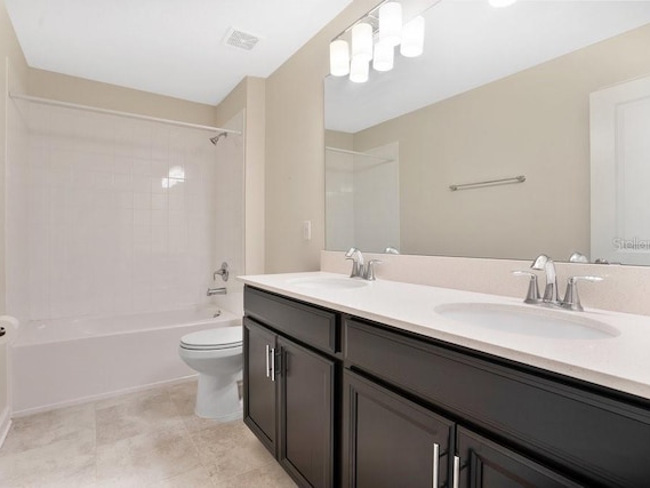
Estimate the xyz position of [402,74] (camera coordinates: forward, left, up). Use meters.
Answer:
(1.68, -0.36, 0.79)

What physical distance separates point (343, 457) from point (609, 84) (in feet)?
4.45

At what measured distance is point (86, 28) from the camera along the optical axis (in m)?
2.09

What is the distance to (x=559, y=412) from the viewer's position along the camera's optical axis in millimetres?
620

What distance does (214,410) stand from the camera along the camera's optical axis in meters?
2.04

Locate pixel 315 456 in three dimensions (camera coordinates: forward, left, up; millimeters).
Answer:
(1225, 33, -732)

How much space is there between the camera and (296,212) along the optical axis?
7.77 feet

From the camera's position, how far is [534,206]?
3.93 ft

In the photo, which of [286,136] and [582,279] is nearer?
[582,279]

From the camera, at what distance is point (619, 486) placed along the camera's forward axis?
0.55 metres

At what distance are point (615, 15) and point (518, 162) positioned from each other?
17.9 inches

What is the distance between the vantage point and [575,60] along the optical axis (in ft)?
3.63

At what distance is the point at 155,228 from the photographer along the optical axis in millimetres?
3123

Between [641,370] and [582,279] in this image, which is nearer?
[641,370]

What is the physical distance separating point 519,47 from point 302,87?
1375 millimetres

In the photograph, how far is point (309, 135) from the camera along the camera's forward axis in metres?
2.24

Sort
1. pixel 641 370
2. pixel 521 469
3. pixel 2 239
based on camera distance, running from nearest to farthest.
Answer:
pixel 641 370 → pixel 521 469 → pixel 2 239

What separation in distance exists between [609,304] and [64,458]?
225 centimetres

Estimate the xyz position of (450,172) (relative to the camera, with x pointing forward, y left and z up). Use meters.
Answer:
(1.46, -0.51, 0.29)

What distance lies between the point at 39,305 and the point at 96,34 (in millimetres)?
1979

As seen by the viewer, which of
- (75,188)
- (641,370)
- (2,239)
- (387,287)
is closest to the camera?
(641,370)

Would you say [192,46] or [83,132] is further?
[83,132]

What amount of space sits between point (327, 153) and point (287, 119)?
55 cm
